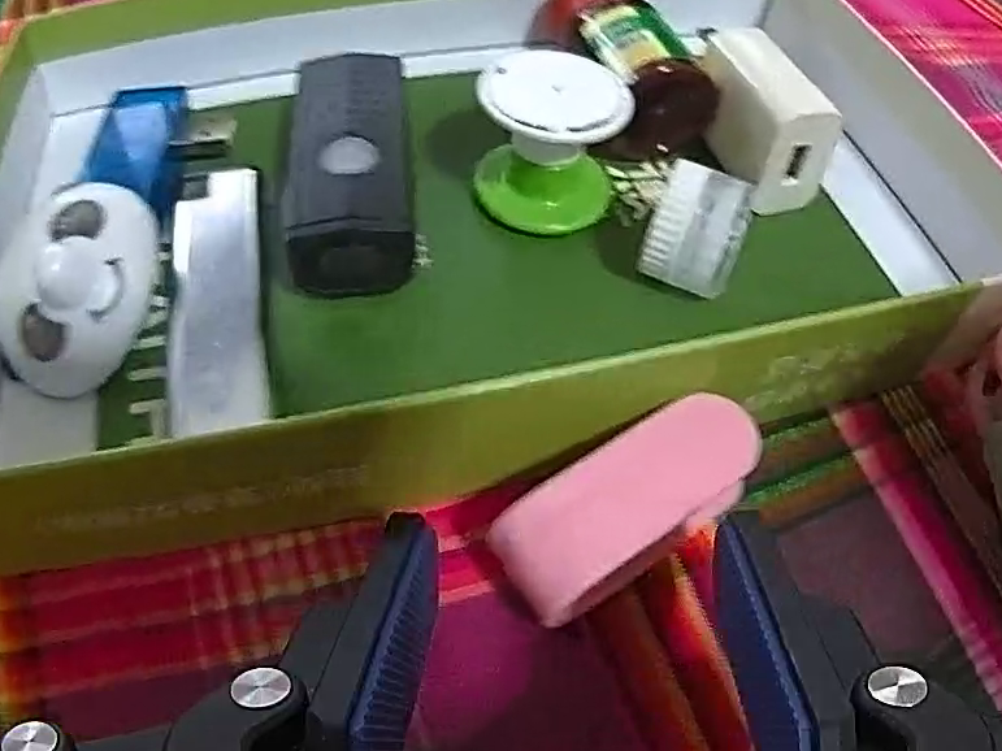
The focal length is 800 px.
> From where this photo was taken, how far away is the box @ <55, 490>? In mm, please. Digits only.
104
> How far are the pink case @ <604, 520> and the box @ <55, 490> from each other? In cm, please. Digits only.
8.8
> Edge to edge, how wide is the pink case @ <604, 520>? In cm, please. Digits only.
2.0
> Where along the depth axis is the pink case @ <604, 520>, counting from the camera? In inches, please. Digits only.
4.9
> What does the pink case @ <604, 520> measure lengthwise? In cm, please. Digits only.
4.9
